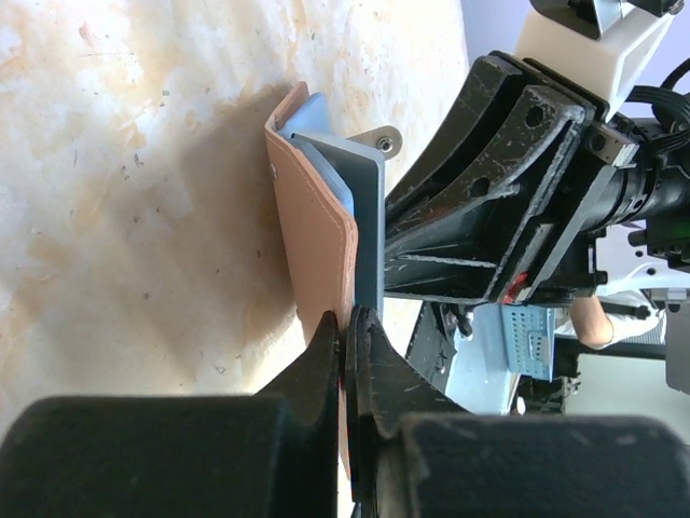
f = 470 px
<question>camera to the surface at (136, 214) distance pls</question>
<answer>Around 15.4 cm</answer>
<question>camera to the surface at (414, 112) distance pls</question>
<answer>Around 41.9 cm</answer>
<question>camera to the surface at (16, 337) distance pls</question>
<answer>Around 12.1 cm</answer>
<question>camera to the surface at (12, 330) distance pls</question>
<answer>Around 12.0 cm</answer>
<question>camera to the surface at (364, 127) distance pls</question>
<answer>Around 32.2 cm</answer>
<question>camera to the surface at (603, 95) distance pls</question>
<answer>Around 17.7 cm</answer>
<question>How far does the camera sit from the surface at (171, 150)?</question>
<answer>Around 16.7 cm</answer>
